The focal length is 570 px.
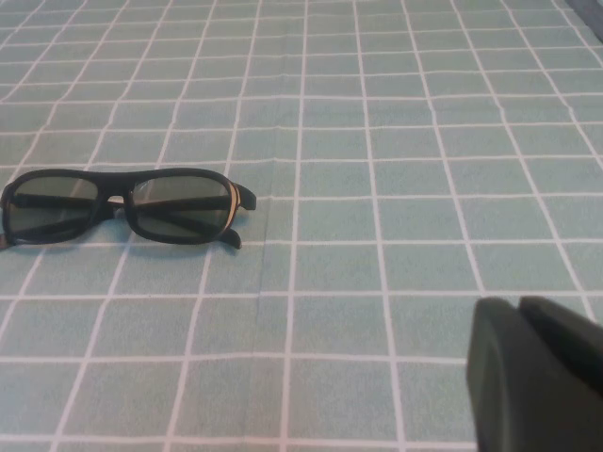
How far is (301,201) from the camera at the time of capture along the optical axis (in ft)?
1.274

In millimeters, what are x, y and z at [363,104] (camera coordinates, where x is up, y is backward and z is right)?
(112, -481, 53)

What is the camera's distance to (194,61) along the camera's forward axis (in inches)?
22.10

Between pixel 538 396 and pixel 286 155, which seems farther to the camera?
pixel 286 155

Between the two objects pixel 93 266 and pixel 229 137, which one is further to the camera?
pixel 229 137

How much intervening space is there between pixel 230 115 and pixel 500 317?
40.7cm

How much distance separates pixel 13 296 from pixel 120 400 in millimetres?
108

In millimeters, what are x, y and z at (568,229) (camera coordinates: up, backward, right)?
(5, -354, 165)

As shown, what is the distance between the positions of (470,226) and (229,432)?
19.5cm

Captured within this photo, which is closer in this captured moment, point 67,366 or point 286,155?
point 67,366

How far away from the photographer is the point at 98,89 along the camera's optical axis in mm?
527

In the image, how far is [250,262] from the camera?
0.348 meters

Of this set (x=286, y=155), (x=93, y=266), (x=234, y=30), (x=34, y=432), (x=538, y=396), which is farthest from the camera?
(x=234, y=30)

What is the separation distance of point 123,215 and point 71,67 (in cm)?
25.9

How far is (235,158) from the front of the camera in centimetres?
43.2

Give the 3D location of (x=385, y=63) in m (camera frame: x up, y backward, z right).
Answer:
(0.163, -0.534, 0.080)

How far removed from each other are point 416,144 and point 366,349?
196mm

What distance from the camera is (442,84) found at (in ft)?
1.638

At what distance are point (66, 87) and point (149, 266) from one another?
274mm

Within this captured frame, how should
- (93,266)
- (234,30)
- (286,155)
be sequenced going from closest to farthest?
(93,266) → (286,155) → (234,30)

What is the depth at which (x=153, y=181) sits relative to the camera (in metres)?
0.363

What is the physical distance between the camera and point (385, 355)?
0.956ft

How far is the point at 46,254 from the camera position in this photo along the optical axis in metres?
0.363
